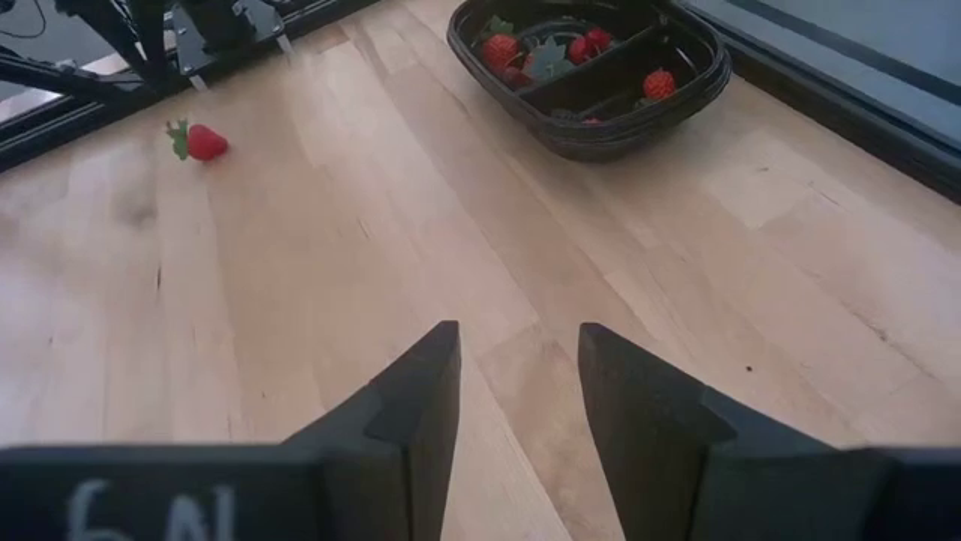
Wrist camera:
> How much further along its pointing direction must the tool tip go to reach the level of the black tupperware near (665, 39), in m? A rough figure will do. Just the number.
0.32
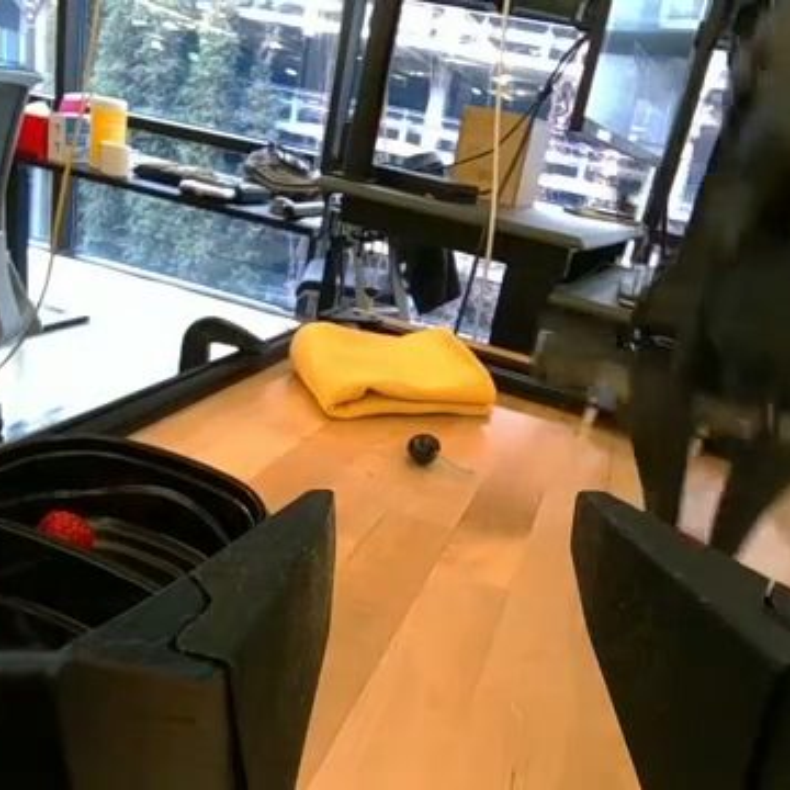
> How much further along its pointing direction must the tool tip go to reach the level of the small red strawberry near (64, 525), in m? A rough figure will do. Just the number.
0.22
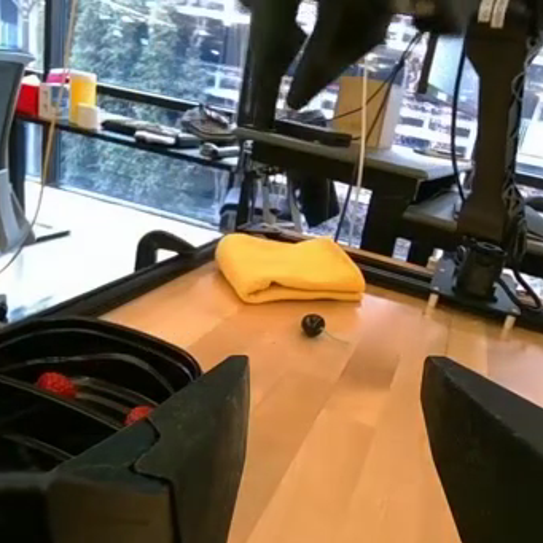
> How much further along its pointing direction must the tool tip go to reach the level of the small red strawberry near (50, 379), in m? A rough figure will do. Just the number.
0.22
